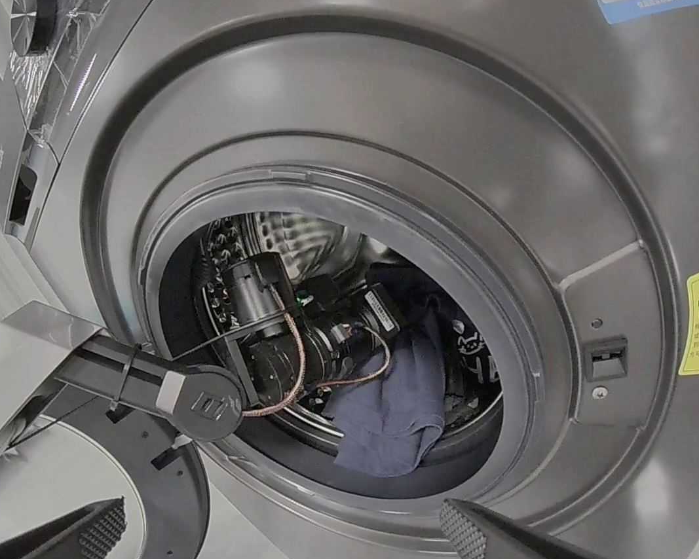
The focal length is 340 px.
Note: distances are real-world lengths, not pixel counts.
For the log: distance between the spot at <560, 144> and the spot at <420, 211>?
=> around 63 mm
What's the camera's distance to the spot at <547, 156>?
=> around 125 mm
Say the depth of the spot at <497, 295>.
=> around 157 mm
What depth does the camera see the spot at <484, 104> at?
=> around 125 mm
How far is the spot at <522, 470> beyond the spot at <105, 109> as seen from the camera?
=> around 30 mm
